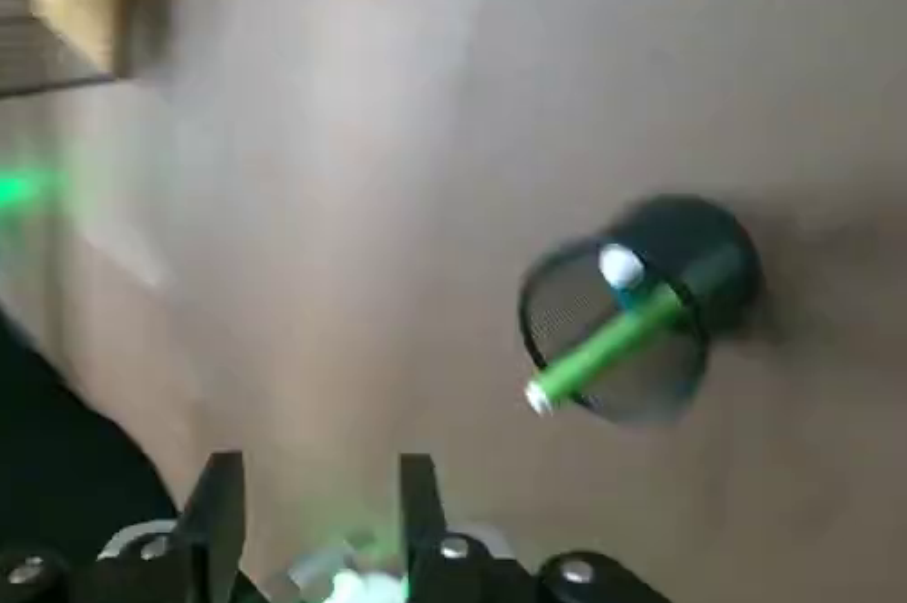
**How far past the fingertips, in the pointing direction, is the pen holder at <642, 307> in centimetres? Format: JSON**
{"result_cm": 14.9}

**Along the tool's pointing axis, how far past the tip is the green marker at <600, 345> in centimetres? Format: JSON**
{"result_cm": 16.4}

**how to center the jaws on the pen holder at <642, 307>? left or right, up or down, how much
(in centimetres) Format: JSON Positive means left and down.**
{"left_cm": -13.0, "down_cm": -0.8}

